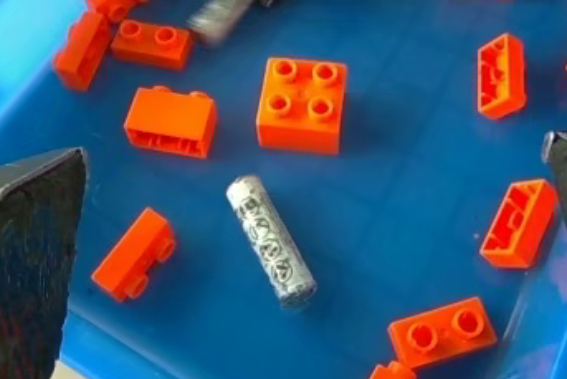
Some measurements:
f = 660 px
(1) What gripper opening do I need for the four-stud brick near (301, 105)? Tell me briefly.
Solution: My estimate is 2.9 centimeters.
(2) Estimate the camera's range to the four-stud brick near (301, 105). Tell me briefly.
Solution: Approximately 23.5 centimeters.
